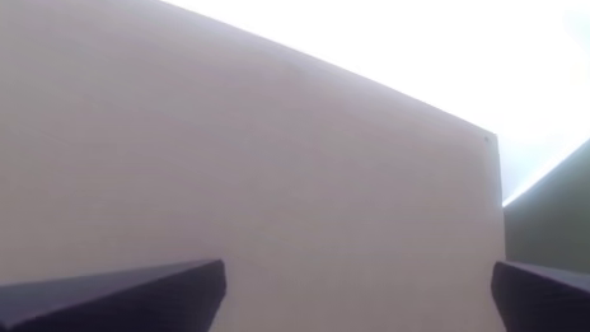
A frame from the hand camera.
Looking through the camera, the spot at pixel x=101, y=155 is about 0.41 metres away.
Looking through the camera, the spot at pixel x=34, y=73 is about 0.44 metres away.
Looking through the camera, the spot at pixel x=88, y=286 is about 0.07 metres away.
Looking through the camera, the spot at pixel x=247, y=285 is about 0.38 metres away.
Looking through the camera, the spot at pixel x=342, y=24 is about 0.76 metres away.
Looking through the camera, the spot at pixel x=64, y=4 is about 0.50 metres away.
